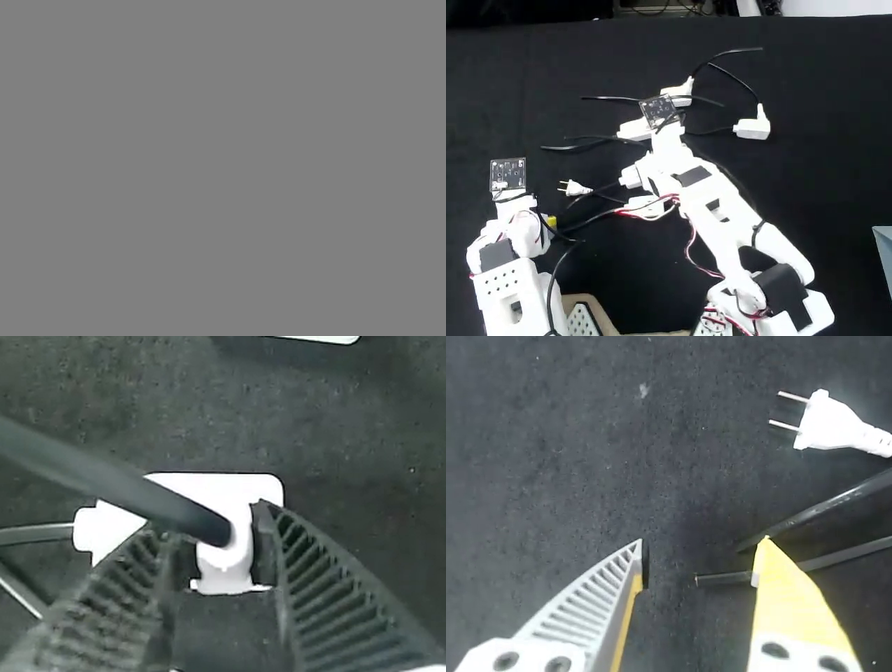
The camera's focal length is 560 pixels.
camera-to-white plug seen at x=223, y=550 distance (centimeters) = 12.3
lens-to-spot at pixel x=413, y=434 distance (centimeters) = 15.8
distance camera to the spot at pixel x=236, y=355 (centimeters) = 16.7
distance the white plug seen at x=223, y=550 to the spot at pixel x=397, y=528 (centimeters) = 6.0
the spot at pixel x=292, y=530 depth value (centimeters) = 12.0
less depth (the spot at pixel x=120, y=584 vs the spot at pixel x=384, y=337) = spot at pixel x=120, y=584
